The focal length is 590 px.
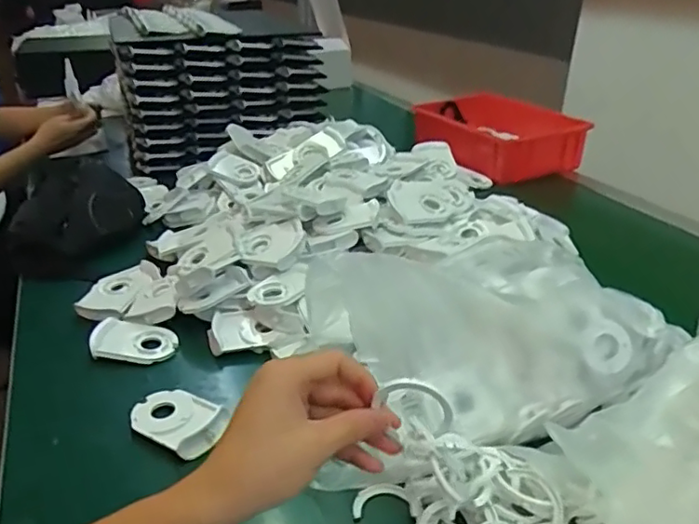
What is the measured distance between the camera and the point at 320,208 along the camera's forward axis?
726mm

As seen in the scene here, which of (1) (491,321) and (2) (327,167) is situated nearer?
(1) (491,321)

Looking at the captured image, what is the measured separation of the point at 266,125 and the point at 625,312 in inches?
30.78

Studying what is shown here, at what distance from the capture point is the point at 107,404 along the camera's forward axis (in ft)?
1.735

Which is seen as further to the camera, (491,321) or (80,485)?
(491,321)

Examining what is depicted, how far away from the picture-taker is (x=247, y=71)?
1.070m

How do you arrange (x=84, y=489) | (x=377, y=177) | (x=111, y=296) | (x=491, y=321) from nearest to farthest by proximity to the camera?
1. (x=84, y=489)
2. (x=491, y=321)
3. (x=111, y=296)
4. (x=377, y=177)

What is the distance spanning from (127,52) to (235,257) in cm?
51.2

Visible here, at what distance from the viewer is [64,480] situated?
18.20 inches

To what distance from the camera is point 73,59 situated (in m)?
1.577

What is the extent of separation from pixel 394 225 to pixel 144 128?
55.7cm

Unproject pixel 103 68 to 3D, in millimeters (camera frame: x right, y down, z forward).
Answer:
(-688, -543, 1597)

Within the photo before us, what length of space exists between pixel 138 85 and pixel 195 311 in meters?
0.537

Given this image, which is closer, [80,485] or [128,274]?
[80,485]

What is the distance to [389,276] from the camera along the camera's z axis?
0.508 metres

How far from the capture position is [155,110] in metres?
1.019

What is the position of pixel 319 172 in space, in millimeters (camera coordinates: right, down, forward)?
(-44, -132, 863)

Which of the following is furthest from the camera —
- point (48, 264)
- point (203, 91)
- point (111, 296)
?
point (203, 91)

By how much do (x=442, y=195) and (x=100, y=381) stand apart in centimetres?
47.4

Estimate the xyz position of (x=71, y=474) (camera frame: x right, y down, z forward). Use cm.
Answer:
(-22.5, 17.2, 46.7)

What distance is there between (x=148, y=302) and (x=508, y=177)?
2.339ft

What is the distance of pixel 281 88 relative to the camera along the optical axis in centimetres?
111.6

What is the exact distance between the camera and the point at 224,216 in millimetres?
833
